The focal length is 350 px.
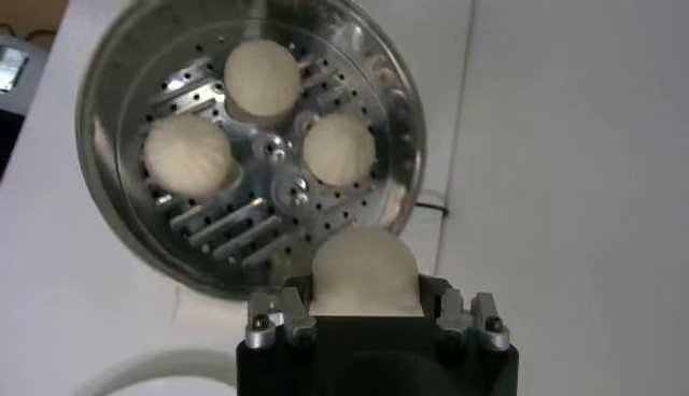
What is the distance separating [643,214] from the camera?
28.19 inches

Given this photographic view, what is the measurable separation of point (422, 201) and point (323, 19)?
1.053ft

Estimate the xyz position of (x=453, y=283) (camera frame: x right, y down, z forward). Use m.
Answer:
(0.173, 0.138, 0.577)

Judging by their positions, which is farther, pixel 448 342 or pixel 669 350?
pixel 669 350

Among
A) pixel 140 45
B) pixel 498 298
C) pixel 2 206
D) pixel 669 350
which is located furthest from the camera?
pixel 669 350

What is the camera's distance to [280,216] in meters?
0.368

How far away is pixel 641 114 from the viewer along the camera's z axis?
75.0 cm

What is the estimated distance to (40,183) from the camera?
0.434m

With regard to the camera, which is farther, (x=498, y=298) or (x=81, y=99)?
(x=498, y=298)

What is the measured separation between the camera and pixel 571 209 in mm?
665

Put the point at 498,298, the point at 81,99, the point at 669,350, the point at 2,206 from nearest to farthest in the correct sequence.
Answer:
the point at 81,99 < the point at 2,206 < the point at 498,298 < the point at 669,350

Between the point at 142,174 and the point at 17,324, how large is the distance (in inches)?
10.59

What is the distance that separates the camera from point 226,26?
14.57 inches

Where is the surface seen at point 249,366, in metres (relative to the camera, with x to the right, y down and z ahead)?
(-0.038, 0.064, 0.135)

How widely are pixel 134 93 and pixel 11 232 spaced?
0.854 ft

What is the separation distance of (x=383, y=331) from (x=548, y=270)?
59.4 cm

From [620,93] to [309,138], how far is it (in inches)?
29.18

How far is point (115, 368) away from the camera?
0.434 metres

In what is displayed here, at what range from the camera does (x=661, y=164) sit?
0.749 metres

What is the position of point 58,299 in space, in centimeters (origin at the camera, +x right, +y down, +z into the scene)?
(-35.4, 12.2, 42.6)

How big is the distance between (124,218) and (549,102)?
725 mm

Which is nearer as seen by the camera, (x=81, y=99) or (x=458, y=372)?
(x=458, y=372)

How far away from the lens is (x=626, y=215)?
703 millimetres
